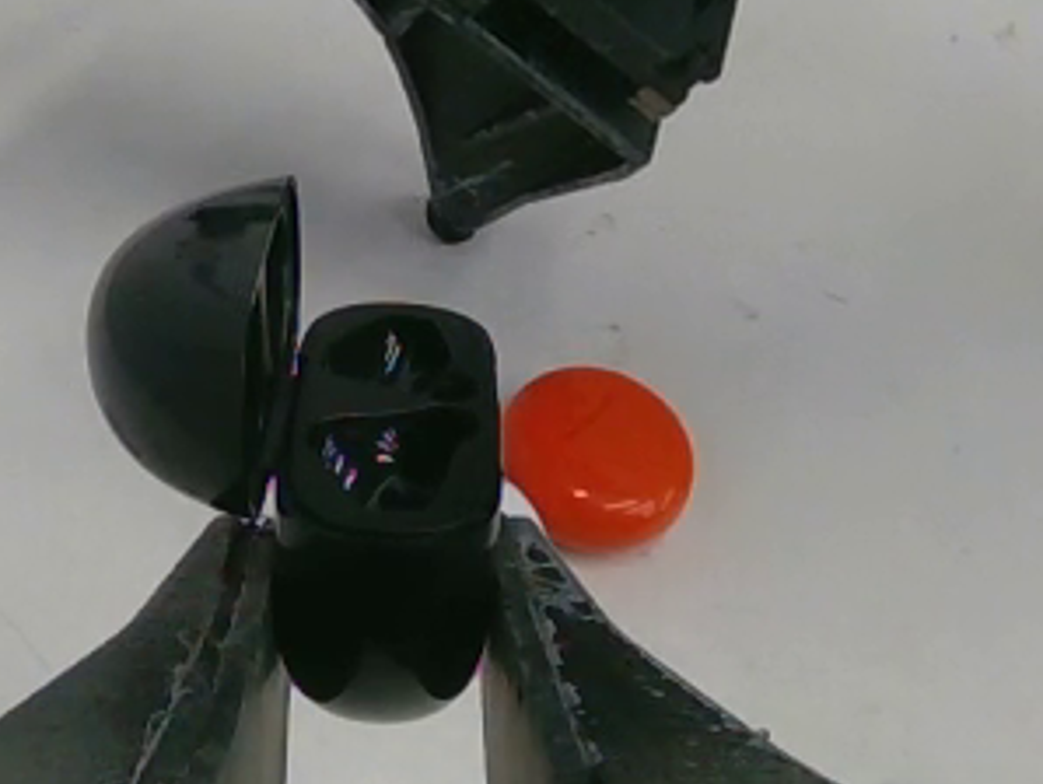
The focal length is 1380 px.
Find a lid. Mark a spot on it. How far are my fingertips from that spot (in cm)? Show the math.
Where the fingertips would meet: at (387, 551), depth ≈ 14.9 cm
Lid: at (194, 344), depth ≈ 12.6 cm
Ahead = object depth - fingertip depth = 12.6 - 14.9 = -2.3 cm
Right of the fingertips ≈ -1.8 cm
Down from the fingertips ≈ -2.2 cm
Distance = √(ahead² + right² + down²) = √((-2.3)² + (-1.8)² + (-2.2)²) = 3.7 cm
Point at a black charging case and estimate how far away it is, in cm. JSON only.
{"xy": [386, 614], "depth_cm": 12.4}
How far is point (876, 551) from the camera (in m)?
0.349
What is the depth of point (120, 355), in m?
0.128
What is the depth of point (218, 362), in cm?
12.5
